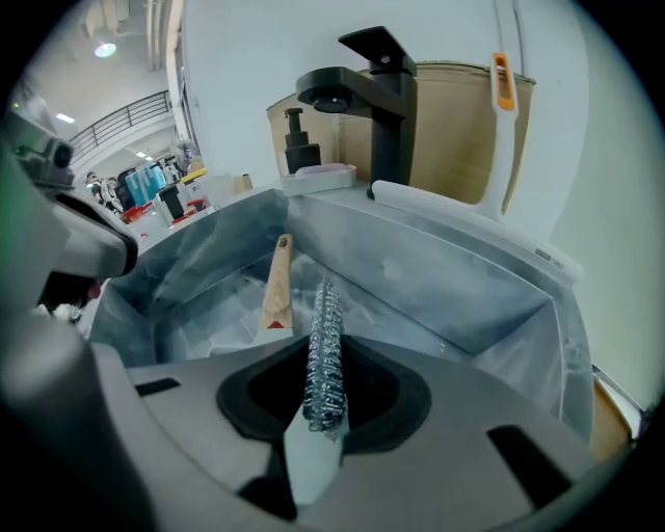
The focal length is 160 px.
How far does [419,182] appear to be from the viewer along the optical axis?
214 mm

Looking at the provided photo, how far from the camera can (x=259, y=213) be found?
0.280 m

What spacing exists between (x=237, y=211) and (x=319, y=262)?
17.7cm

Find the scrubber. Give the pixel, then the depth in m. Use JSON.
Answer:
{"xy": [323, 349], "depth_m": 0.080}

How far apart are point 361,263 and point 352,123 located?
0.852 ft

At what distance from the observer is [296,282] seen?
0.270 m

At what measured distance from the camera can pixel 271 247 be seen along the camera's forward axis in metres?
0.335

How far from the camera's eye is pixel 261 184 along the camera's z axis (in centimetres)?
65.7

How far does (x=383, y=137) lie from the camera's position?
5.54 inches

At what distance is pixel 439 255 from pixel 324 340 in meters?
0.125

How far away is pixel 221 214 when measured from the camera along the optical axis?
22.7 centimetres

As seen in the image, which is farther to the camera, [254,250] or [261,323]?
[254,250]

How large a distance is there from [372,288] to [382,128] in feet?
0.673

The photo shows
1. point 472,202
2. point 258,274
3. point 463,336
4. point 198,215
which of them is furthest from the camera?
point 258,274

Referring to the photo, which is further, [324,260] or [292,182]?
[324,260]

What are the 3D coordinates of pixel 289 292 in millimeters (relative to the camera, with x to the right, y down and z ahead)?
(-54, 41, 193)

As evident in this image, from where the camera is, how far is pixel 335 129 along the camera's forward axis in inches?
10.44

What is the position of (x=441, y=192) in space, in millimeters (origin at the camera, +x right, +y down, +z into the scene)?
(165, -103, 197)

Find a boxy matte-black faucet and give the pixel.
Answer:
(377, 98)
